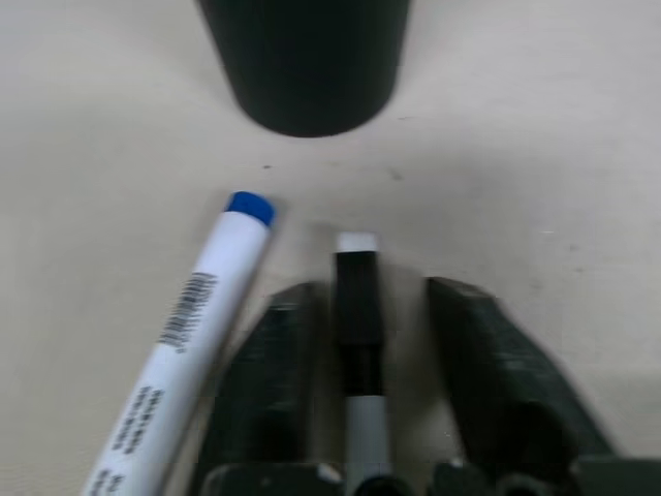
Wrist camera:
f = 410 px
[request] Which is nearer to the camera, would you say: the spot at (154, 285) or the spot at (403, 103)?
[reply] the spot at (154, 285)
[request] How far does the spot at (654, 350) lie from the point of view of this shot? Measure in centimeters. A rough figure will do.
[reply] roughly 10 cm
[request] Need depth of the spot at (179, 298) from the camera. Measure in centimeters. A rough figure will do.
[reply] roughly 12 cm
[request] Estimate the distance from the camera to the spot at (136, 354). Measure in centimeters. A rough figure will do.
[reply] roughly 11 cm
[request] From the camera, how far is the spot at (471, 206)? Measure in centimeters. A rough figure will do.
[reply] roughly 13 cm
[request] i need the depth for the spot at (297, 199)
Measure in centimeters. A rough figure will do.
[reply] roughly 13 cm
